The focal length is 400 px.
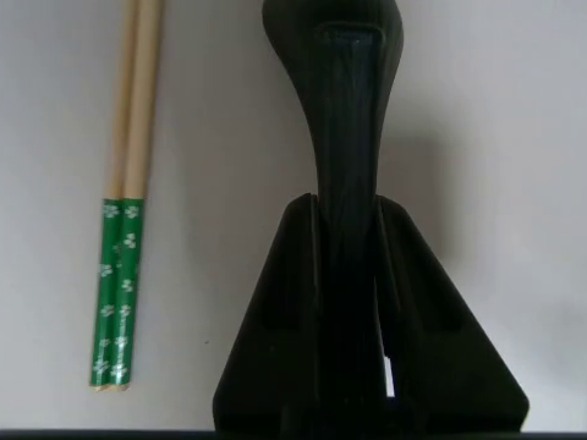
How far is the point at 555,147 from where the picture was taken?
0.147 metres

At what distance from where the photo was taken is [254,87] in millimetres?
152

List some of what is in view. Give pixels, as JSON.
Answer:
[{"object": "black utensil", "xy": [341, 73]}]

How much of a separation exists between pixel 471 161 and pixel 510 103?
0.026 meters

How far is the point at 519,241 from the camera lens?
0.500ft

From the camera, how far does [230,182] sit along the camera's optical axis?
157mm

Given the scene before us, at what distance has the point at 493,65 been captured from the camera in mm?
145

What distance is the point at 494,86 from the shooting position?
0.146 meters

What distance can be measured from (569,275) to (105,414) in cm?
19.8

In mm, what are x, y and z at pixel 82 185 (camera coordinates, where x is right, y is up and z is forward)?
(-83, 14, 161)

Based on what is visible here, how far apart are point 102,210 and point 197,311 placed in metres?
0.055

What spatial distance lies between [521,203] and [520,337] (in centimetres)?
5.5

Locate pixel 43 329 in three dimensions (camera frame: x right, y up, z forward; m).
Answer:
(-0.102, -0.045, 0.168)

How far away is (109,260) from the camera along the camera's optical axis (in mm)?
159

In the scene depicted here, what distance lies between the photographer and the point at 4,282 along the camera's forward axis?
0.167 metres
